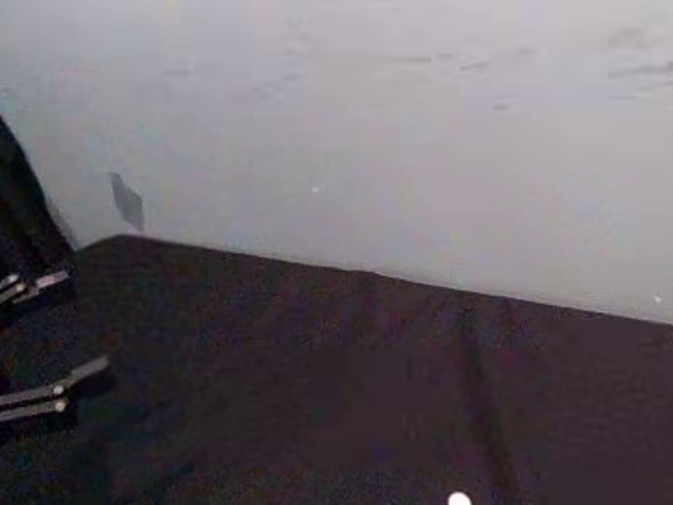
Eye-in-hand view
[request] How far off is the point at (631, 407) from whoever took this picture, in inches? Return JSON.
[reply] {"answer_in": 14.7}
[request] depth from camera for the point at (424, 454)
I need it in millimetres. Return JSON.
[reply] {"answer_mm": 401}
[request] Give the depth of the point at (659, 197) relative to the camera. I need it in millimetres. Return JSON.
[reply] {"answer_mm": 393}
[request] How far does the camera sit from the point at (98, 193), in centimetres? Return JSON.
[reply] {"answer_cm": 90.4}
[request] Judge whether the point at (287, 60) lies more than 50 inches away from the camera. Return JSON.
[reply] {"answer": false}
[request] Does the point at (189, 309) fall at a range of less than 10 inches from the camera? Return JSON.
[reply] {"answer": false}
